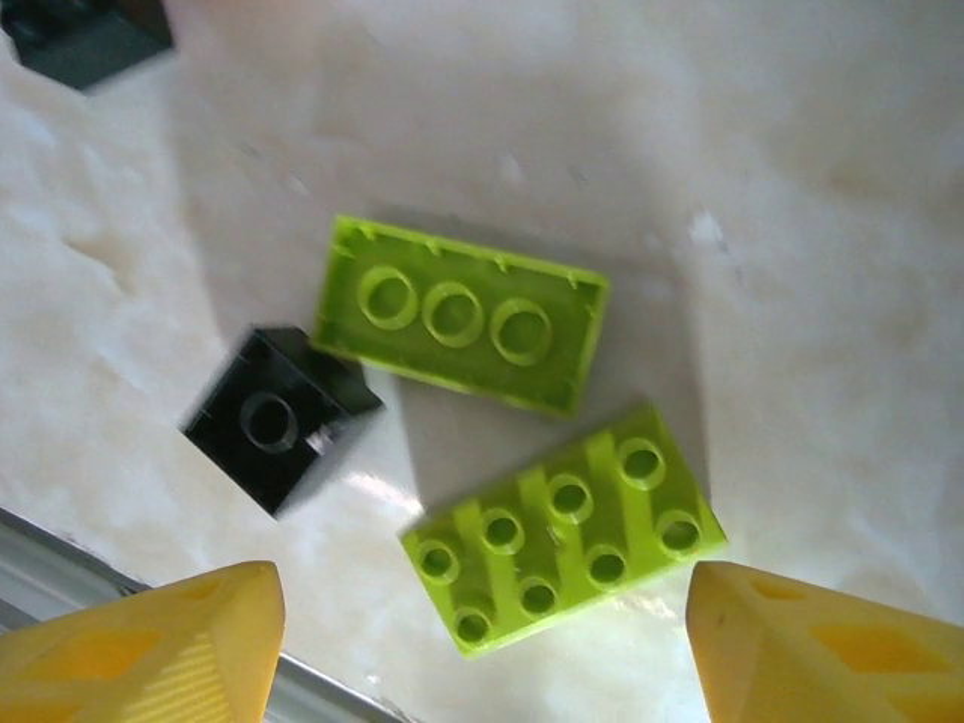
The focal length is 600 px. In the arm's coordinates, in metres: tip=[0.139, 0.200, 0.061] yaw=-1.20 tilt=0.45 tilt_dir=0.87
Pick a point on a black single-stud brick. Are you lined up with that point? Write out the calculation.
Black single-stud brick: at (279, 417)
Spot straight below the gripper: (519, 526)
Offset right in the picture ~ -0.055 m
Offset up in the picture ~ 0.021 m
Picture right, in the arm's axes = (cos(yaw), sin(yaw)) = (cos(-1.20), sin(-1.20)) = (0.362, -0.932)
Picture up, in the arm's axes = (-sin(yaw), cos(yaw)) = (0.932, 0.362)
Move = offset right * picture right + offset up * picture up = -0.055 * (0.362, -0.932) + 0.021 * (0.932, 0.362) = (0.000, 0.059) m
New position = tip + move = (0.139, 0.200) + (0.000, 0.059) = (0.139, 0.259) m
Distance to move = sqrt(0.000**2 + 0.059**2) = 0.059 m
Lined up (within 0.02 m)? 0.059 >= 0.02, so no
